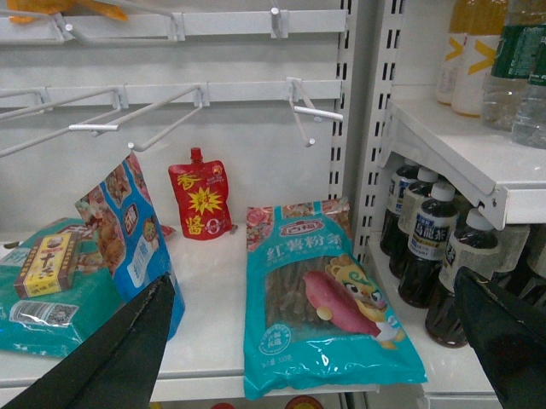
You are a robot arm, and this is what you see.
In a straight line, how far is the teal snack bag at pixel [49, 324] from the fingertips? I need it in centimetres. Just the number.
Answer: 42.9
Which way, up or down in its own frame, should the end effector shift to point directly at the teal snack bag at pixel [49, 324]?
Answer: down
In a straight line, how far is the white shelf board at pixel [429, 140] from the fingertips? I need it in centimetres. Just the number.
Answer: 38.3
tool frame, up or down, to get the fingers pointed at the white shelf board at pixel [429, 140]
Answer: down
